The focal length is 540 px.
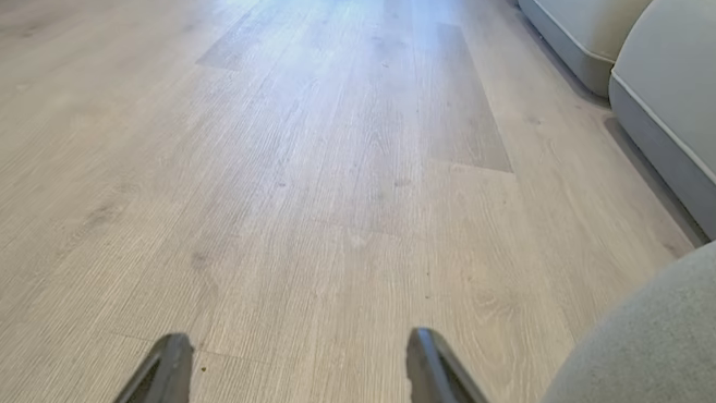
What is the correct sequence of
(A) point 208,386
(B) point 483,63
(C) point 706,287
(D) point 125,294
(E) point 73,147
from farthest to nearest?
(B) point 483,63, (E) point 73,147, (D) point 125,294, (A) point 208,386, (C) point 706,287

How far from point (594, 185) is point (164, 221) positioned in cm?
84.0

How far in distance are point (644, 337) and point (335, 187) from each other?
0.701m

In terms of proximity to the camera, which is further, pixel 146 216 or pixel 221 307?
pixel 146 216

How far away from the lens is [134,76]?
4.122ft

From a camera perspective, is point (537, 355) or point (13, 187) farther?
point (13, 187)

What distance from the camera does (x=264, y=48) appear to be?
159.8 centimetres

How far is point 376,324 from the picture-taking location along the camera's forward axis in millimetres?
679

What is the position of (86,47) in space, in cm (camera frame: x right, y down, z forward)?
(-69.8, -39.7, 137.5)

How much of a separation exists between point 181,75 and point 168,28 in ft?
1.327

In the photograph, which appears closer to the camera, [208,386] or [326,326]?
[208,386]

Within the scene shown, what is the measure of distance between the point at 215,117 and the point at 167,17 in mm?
774

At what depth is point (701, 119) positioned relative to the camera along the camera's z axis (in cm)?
106.2

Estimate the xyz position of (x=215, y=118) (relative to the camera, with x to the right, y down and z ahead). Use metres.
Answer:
(-0.299, -0.172, 1.134)

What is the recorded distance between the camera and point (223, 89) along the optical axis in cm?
127.5

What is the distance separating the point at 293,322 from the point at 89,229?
0.333 meters

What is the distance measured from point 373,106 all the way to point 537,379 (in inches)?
33.11

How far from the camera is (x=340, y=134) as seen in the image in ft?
3.844

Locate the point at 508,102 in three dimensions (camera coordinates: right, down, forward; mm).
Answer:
(389, -252, 1525)

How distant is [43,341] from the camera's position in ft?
1.797

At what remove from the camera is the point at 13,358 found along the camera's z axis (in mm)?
521

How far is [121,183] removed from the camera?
0.850 meters

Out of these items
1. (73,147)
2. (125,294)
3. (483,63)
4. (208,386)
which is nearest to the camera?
(208,386)
